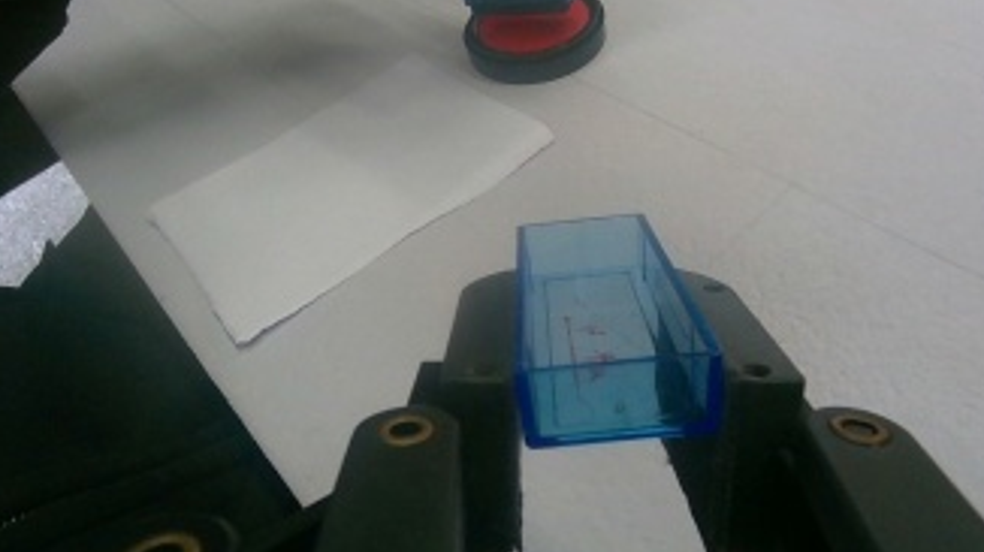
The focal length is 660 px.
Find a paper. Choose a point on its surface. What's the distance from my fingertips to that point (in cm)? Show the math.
Where the fingertips would meet: pixel (584, 338), depth ≈ 11.2 cm
Paper: pixel (288, 221), depth ≈ 27.8 cm
Ahead = object depth - fingertip depth = 27.8 - 11.2 = 16.6 cm
Right of the fingertips ≈ -11.2 cm
Down from the fingertips ≈ -3.8 cm
Distance = √(ahead² + right² + down²) = √(16.6² + (-11.2)² + (-3.8)²) = 20.4 cm
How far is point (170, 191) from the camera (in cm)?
30.4
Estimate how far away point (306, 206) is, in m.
0.281
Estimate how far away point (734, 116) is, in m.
0.272
